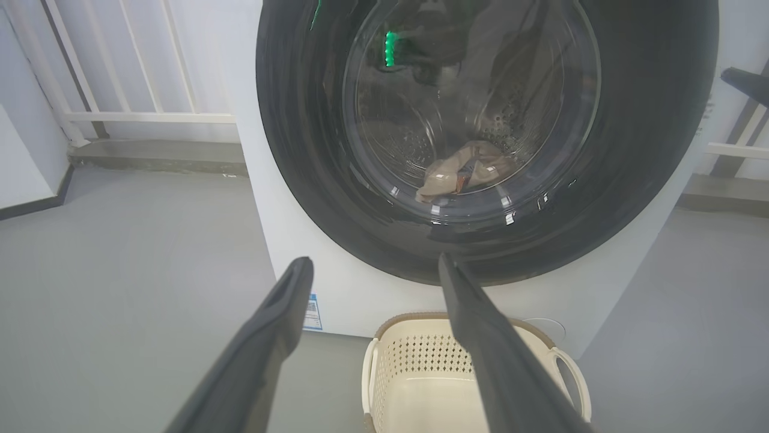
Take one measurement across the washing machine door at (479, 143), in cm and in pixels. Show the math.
Real span ≈ 47.3 cm
Endpoints: (268, 143), (688, 143)
Span in pixels = 688 − 268 = 420 px
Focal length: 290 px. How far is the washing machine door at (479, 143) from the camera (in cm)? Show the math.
Depth = focal length × real span / span in pixels = 290 × 47.3 / 420 = 32.7 cm
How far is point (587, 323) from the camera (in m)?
0.507
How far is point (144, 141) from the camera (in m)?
1.372
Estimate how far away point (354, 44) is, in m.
0.335
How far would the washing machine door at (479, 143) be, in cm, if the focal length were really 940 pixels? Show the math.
Depth = focal length × real span / span in pixels = 940 × 47.3 / 420 = 105.9 cm
